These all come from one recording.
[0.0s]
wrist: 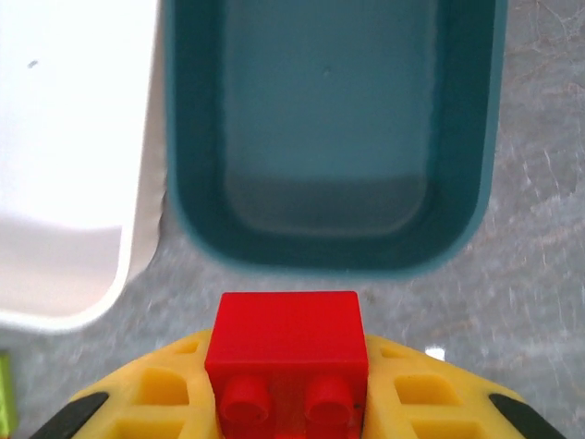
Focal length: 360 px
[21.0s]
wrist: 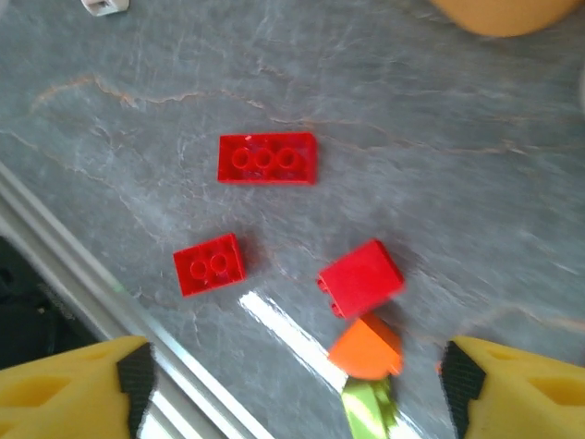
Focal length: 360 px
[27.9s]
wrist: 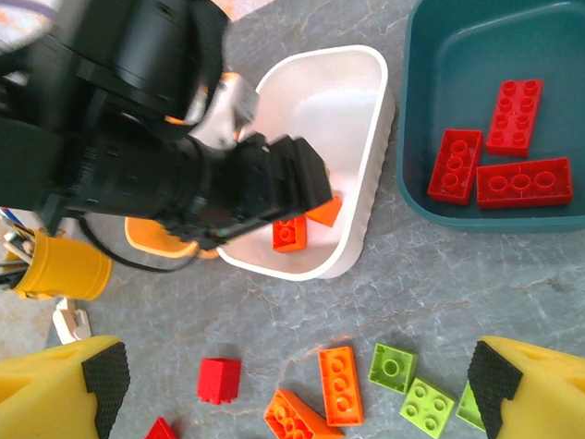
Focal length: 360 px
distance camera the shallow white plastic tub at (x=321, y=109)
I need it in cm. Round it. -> 44
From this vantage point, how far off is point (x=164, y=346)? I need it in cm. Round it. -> 47
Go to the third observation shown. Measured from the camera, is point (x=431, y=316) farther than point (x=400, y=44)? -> No.
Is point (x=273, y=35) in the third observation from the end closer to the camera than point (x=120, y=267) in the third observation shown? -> Yes.
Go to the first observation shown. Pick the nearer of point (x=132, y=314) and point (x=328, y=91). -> point (x=328, y=91)
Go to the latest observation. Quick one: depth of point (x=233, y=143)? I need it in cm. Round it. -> 27
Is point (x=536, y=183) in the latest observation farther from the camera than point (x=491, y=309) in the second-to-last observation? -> Yes.
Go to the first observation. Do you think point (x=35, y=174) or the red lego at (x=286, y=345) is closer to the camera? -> red lego at (x=286, y=345)
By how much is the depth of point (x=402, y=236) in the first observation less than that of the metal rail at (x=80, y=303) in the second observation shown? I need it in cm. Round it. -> 7
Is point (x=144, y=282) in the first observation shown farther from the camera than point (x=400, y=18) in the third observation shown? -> No.
